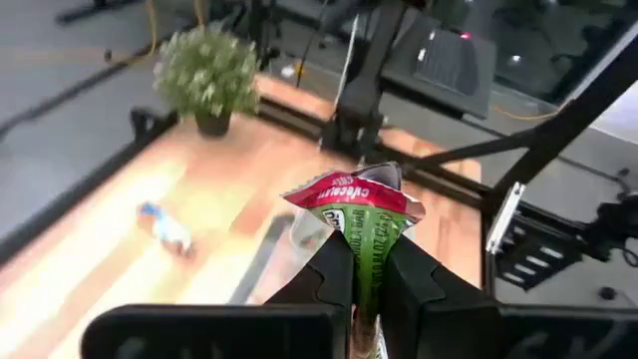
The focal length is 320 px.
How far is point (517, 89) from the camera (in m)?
3.420
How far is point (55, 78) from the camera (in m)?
2.061
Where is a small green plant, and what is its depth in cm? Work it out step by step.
Location: (204, 70)
Opposite edges: (155, 73), (254, 73)
Size in the image = 254 - 155 = 99 px
Physical size ≈ 18.5 cm
Distance from the camera = focal length * physical size / size in the image = 320 * 18.5 / 99 = 59.8 cm
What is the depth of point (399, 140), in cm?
86.4
